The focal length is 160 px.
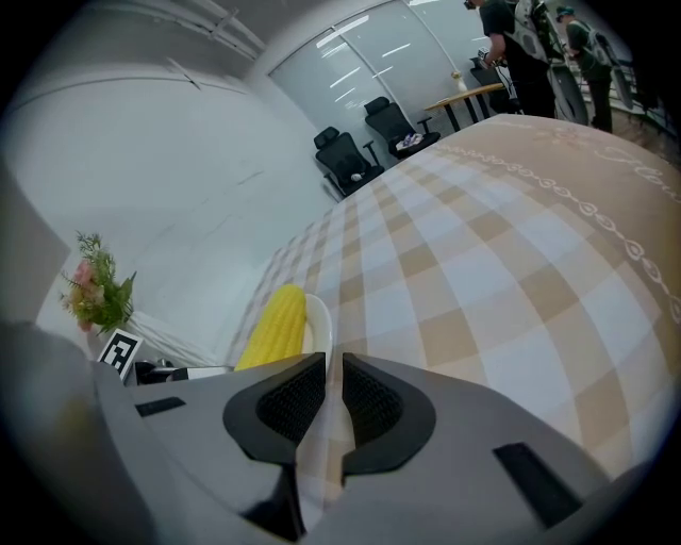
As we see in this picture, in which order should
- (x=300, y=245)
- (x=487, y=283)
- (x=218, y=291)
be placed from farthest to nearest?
(x=218, y=291)
(x=300, y=245)
(x=487, y=283)

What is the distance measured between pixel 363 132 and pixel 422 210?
241.7cm

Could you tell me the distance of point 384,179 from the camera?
304 mm

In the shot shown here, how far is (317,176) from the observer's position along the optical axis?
5.624ft

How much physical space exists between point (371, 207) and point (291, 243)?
269mm

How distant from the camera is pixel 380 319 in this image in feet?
0.390

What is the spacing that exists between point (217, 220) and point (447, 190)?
68.7 centimetres

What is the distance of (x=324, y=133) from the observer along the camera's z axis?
1631mm

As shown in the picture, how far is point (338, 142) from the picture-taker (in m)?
1.647

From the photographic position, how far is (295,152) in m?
1.462

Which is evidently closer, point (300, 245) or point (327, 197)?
point (300, 245)

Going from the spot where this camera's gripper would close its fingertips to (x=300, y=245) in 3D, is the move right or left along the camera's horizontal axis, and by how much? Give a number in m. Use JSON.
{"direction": "left", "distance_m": 0.081}

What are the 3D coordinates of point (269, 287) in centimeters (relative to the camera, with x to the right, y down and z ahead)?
(-14.7, 2.9, 33.1)

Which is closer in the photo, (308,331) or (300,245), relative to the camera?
(308,331)

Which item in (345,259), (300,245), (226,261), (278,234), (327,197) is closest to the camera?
(345,259)

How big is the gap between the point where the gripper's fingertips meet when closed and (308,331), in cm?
3.4

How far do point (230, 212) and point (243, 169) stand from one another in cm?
36.1

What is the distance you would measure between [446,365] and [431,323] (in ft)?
0.092

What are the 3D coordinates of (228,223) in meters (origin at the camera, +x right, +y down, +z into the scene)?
(-0.429, -0.203, 0.543)

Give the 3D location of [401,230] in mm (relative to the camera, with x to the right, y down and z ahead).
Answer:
(71, -49, 168)

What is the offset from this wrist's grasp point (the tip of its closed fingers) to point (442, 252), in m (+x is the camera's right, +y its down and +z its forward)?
(0.092, -0.071, 0.010)

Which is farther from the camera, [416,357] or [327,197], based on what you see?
[327,197]

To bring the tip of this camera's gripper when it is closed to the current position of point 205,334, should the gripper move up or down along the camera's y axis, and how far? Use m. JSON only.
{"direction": "down", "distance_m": 0.109}

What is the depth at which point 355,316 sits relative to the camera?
13.6 centimetres

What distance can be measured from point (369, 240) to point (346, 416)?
0.591ft

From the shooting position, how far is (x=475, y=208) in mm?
117

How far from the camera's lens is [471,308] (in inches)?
3.12
